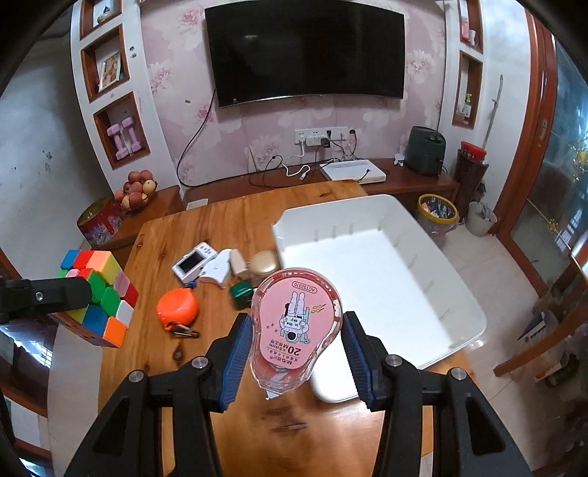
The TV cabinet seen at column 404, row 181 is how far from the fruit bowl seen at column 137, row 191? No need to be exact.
They're about 149 centimeters apart.
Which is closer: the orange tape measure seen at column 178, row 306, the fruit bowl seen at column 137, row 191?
The orange tape measure, it seems.
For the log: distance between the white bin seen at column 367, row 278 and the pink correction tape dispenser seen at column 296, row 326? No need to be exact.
Looks like 31 centimeters.
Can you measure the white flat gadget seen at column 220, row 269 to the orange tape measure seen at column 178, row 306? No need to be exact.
roughly 11 centimeters
